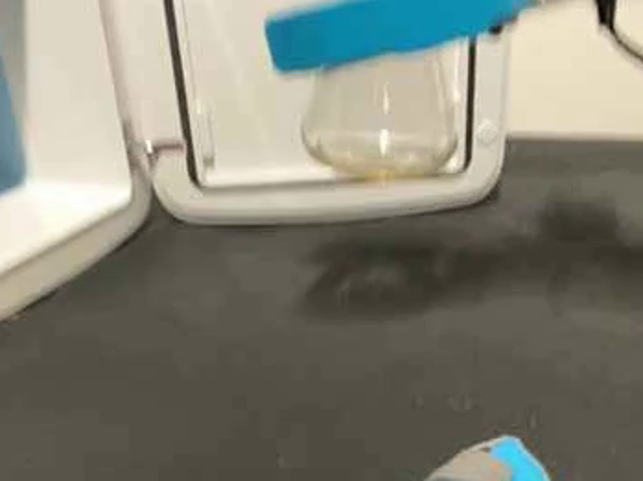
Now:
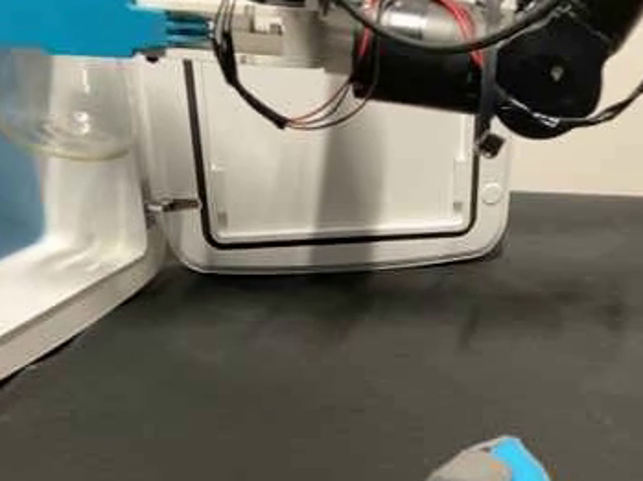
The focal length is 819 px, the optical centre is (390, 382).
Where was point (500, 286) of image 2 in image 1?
[497, 230]
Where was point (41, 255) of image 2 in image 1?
[22, 200]
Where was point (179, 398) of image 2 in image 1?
[166, 344]
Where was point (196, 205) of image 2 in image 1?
[181, 148]
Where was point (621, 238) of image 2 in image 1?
[621, 180]
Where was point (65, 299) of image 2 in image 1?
[48, 247]
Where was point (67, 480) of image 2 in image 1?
[50, 424]
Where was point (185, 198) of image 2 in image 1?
[169, 141]
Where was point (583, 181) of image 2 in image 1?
[582, 123]
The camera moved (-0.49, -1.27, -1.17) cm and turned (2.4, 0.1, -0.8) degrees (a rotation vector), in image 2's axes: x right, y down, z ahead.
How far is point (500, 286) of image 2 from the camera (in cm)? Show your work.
In image 1: (497, 230)
Lens distortion: small
With the camera's turn undone = (497, 230) rotated by (-2.4, -0.1, 0.8) degrees = (497, 267)
Shift in y = 267 - 286 = -19 px
Pixels from centre = 267 - 382 = -115 px
Depth = (focal length * move down - pixels from centre * move ahead) / shift = (819 * (-1.27) - (-115) * (-1.17)) / (-19) = (-1040.13 - 134.55) / (-19) = -1174.68 / (-19) = 61.8 cm
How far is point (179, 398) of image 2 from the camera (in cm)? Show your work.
In image 1: (166, 344)
Lens distortion: small
With the camera's turn undone = (166, 344) rotated by (-2.4, -0.1, 0.8) degrees = (165, 375)
Shift in y = 375 - 398 = -23 px
Pixels from centre = 375 - 382 = -7 px
Depth = (focal length * move down - pixels from centre * move ahead) / shift = (819 * (-1.27) - (-7) * (-1.17)) / (-23) = (-1040.13 - 8.19) / (-23) = -1048.32 / (-23) = 45.6 cm
